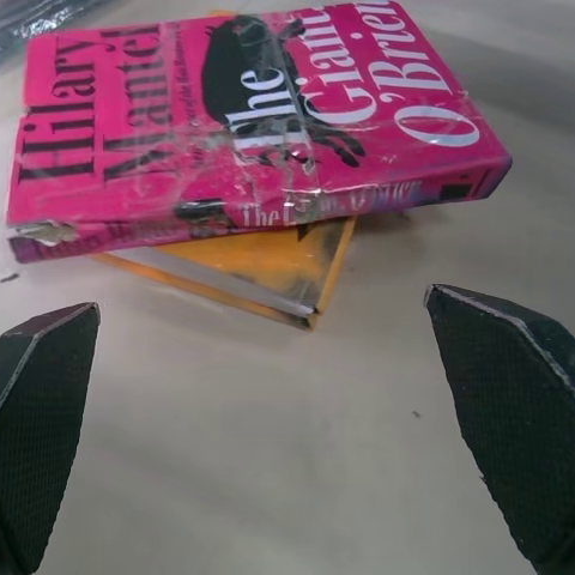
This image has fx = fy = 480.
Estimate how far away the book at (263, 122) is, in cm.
20.8
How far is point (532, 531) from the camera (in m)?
0.068
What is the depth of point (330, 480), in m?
0.160
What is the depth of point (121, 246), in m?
0.191
